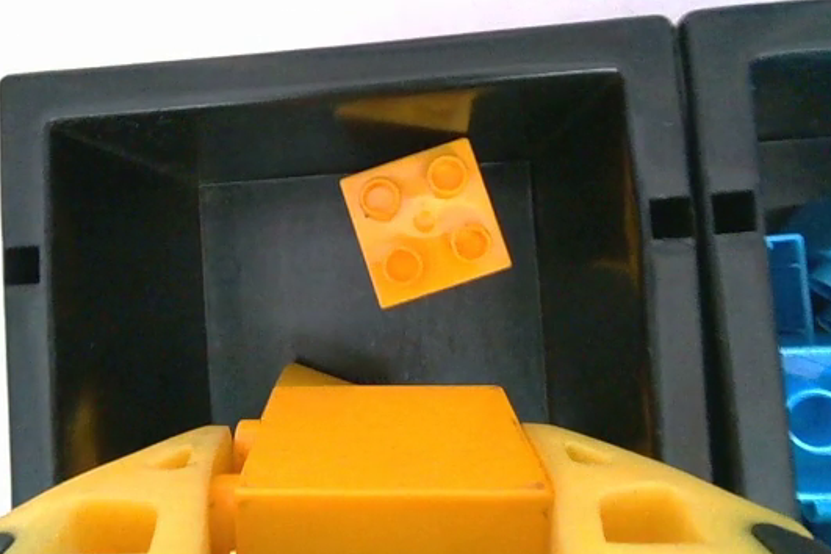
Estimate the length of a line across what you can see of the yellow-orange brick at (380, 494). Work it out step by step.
True size ~ 3.5 cm
Endpoints: (233, 494), (553, 494)
Size in pixels = 553 - 233 = 320 px
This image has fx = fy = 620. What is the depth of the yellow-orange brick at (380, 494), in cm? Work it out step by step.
Depth = focal length * true size / size in pixels = 620 * 3.5 / 320 = 6.8 cm
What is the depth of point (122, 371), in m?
0.13
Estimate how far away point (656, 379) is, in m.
0.10
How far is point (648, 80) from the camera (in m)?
0.10
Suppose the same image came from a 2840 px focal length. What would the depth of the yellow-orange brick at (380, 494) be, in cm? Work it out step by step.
Depth = focal length * true size / size in pixels = 2840 * 3.5 / 320 = 31.1 cm
